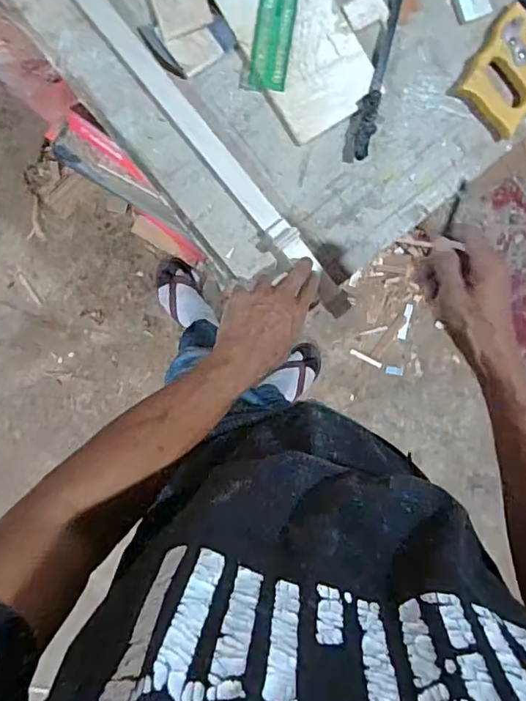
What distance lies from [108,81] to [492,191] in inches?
39.16

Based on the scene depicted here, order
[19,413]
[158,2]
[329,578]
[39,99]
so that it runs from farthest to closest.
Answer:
1. [19,413]
2. [39,99]
3. [158,2]
4. [329,578]

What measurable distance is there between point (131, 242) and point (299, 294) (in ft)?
2.862

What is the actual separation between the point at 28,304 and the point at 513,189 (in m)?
1.266

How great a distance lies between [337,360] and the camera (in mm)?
1399

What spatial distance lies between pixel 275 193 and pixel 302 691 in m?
0.539

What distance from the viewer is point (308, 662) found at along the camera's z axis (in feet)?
0.764

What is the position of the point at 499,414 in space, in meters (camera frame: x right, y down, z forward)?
(0.199, 0.051, 0.433)

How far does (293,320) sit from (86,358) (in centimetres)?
95.5

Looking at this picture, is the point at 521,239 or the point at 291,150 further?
the point at 521,239

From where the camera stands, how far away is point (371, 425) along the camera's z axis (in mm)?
1435

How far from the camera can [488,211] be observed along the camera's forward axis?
1247 millimetres

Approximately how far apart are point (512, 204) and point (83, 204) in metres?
1.091

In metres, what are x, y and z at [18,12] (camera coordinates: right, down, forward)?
(-0.292, -0.406, 0.599)

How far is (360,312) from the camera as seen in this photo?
1.379 metres

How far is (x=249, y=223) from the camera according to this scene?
64.9cm

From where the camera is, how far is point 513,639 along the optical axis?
0.268m

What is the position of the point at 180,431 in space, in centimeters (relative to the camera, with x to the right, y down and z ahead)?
(-6.6, 6.2, 43.9)

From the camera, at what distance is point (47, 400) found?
1.390 metres

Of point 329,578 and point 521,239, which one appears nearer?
point 329,578

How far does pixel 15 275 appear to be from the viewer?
4.456ft

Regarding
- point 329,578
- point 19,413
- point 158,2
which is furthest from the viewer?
point 19,413
